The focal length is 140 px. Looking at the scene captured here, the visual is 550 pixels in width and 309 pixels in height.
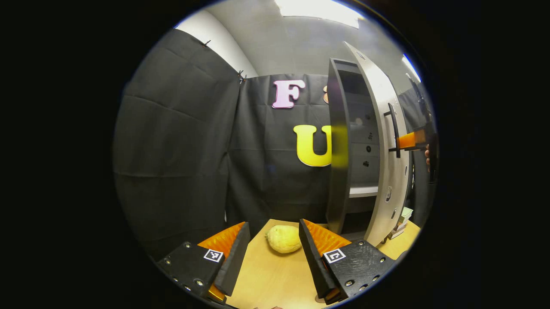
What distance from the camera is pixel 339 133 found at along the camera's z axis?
0.561 m

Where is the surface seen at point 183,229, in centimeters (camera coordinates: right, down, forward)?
(-67.1, 61.9, 70.7)

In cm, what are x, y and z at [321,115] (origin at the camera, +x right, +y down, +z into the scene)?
(36.3, -35.4, 96.3)

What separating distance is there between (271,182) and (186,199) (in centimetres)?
65.8

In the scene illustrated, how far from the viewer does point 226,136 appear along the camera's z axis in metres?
1.190

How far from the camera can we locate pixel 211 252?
0.228 ft

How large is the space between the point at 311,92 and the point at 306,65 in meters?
2.220

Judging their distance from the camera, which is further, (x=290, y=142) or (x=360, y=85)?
(x=290, y=142)

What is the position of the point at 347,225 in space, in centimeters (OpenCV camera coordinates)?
(36.4, 39.2, 53.0)

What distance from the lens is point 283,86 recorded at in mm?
1121

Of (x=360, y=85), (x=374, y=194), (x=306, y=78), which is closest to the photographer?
(x=374, y=194)

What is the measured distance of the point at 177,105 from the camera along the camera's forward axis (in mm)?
710

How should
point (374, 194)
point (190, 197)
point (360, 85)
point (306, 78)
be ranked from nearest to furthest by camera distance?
1. point (374, 194)
2. point (360, 85)
3. point (190, 197)
4. point (306, 78)

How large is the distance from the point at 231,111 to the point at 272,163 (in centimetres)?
73.3

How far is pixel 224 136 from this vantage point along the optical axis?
45.87 inches

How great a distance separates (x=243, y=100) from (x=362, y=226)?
4.872ft

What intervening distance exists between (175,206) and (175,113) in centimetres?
72.0

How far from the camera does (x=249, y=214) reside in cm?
107.9

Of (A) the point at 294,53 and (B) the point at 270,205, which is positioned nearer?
(B) the point at 270,205

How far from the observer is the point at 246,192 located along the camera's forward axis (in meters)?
1.096

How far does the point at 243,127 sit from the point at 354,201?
1.078 m

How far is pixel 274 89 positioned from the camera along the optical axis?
1153mm
